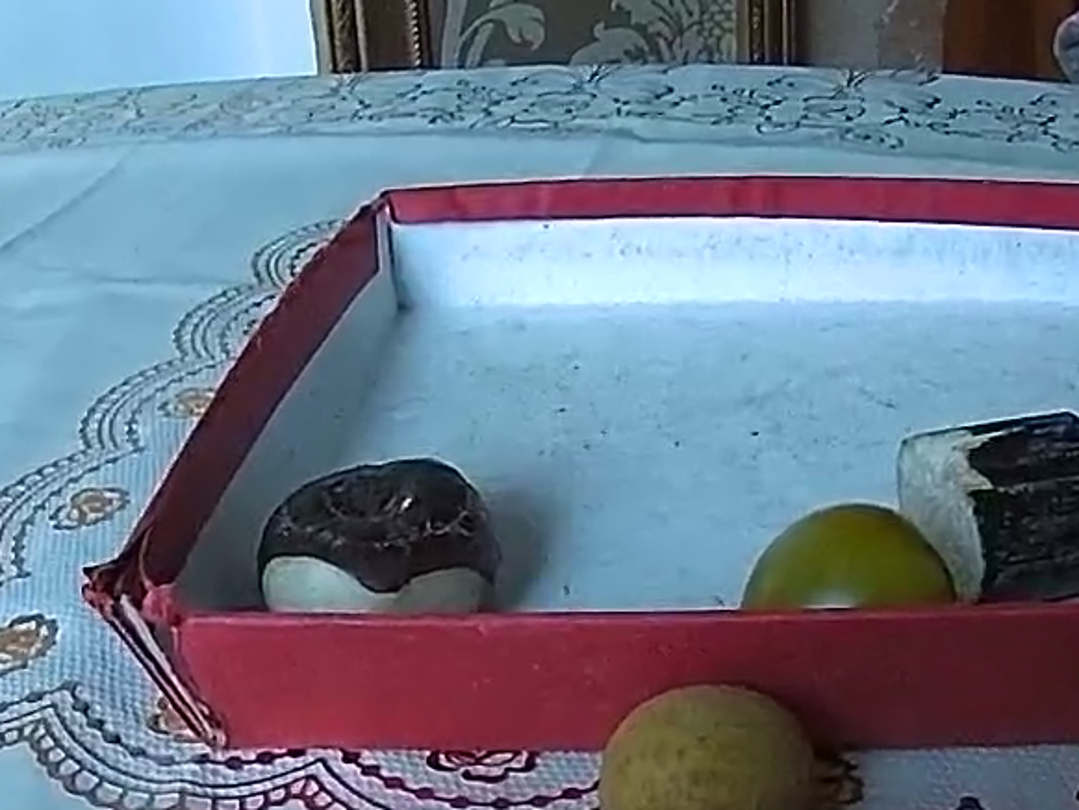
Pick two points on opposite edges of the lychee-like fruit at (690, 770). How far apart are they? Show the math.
Physical size ~ 3.1 cm
Opposite edges: (599, 798), (809, 735)
Size in the image = sqrt((809 - 599)**2 + (798 - 735)**2) = 219 px
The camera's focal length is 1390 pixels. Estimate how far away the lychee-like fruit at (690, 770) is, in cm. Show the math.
Depth = focal length * physical size / size in the image = 1390 * 3.1 / 219 = 19.7 cm
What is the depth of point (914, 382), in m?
0.331
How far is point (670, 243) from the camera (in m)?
0.367
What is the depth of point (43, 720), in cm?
23.4
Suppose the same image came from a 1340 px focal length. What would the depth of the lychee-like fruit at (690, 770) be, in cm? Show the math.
Depth = focal length * physical size / size in the image = 1340 * 3.1 / 219 = 19.0 cm
